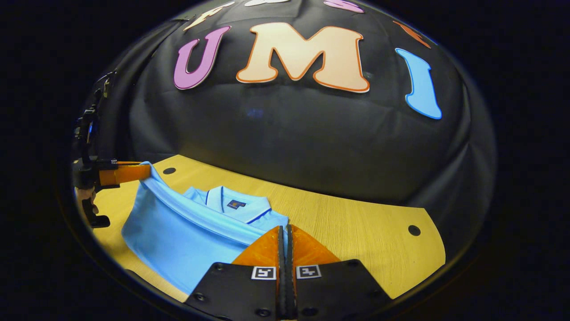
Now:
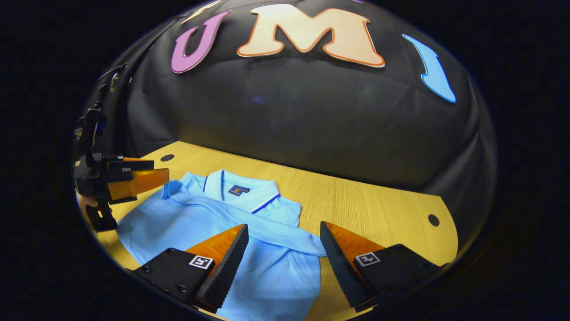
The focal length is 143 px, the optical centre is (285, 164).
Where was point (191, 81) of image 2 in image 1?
[193, 99]
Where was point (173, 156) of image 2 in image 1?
[174, 169]
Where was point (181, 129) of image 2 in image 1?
[182, 144]
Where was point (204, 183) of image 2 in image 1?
[206, 197]
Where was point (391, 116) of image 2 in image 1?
[372, 138]
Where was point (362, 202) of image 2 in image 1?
[343, 216]
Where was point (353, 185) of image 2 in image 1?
[337, 201]
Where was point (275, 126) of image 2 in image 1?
[268, 149]
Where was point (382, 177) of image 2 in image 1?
[364, 193]
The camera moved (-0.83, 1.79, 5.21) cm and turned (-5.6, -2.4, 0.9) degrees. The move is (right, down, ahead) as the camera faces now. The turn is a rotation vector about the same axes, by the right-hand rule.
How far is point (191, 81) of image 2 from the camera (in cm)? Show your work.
In image 1: (193, 99)
Lens distortion: too large to triangulate
Depth ≈ 29.4 cm
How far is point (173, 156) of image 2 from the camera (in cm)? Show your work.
In image 1: (174, 169)
Lens distortion: too large to triangulate
Depth ≈ 40.2 cm
